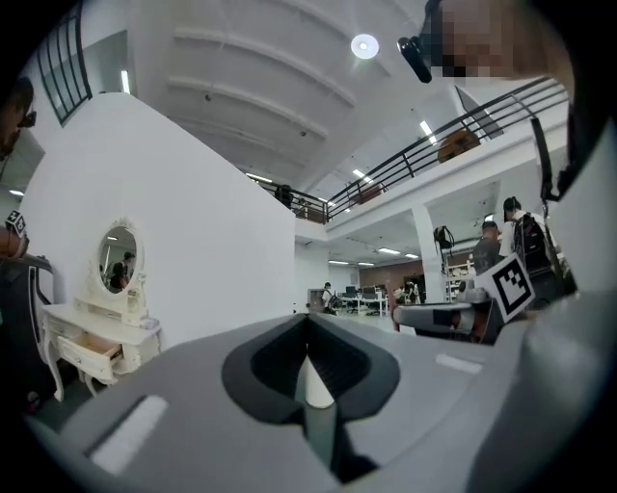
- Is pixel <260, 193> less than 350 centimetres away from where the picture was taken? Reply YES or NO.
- YES
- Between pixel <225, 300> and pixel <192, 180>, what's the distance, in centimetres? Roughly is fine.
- 123 centimetres
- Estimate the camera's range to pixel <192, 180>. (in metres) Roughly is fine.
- 1.18 metres
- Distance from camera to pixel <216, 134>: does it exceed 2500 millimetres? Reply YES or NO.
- YES
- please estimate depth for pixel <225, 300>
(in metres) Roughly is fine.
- 1.15 metres
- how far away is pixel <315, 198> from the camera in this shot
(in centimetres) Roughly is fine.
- 407 centimetres
